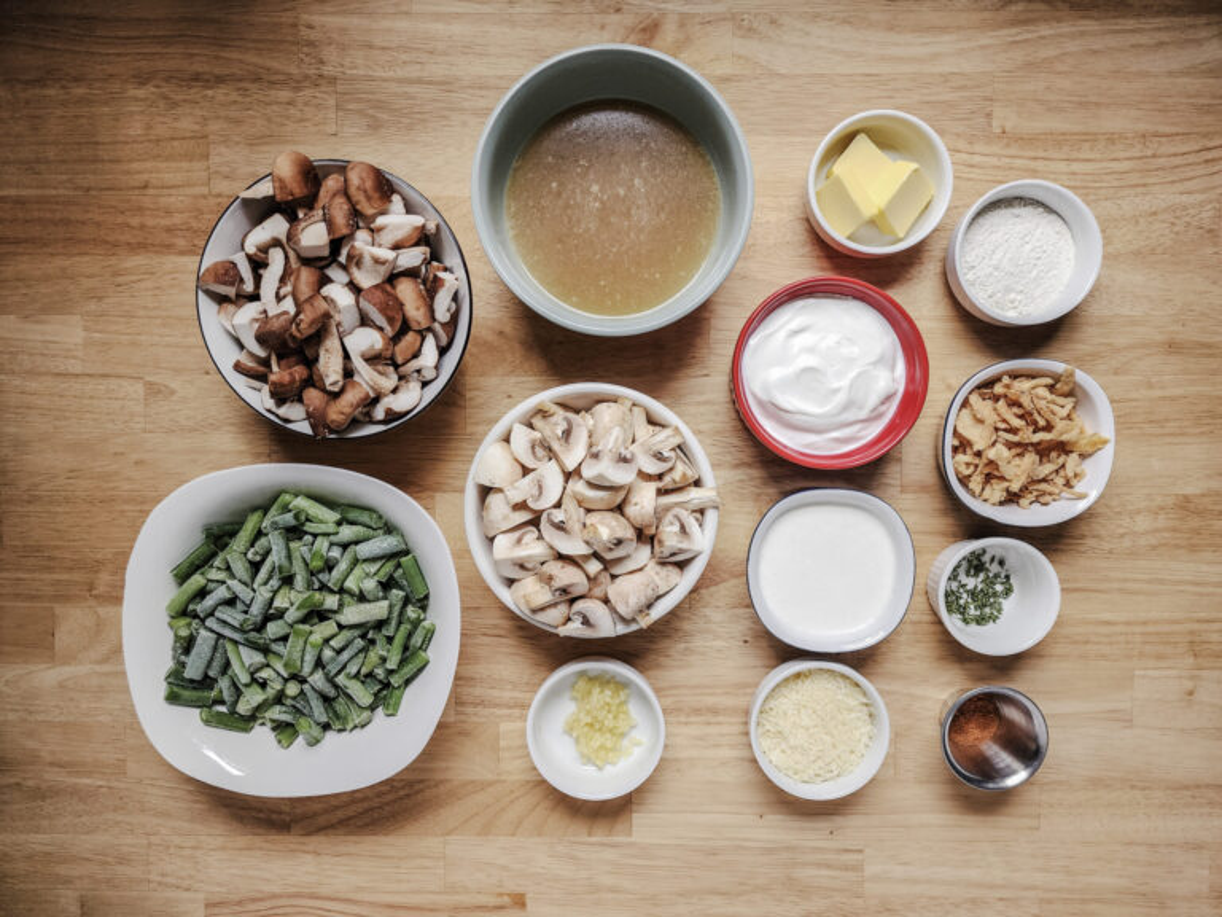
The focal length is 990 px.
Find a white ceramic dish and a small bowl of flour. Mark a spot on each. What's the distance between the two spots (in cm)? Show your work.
White ceramic dish: at (260, 747), depth ≈ 62.4 cm
Small bowl of flour: at (1025, 253), depth ≈ 64.0 cm
Gap in the image plane ≈ 58.1 cm
Depth gap = 64.0 - 62.4 = 1.6 cm
Straight-line distance = sqrt(gap in the image plane^2 + depth gap^2) = sqrt(58.1^2 + 1.6^2) = 58.1 cm
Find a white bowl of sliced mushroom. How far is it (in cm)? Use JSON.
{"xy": [333, 298], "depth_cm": 57.3}
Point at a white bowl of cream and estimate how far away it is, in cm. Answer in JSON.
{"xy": [831, 570], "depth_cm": 64.5}
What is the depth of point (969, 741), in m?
0.67
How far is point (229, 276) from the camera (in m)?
0.58
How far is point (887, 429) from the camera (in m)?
0.62
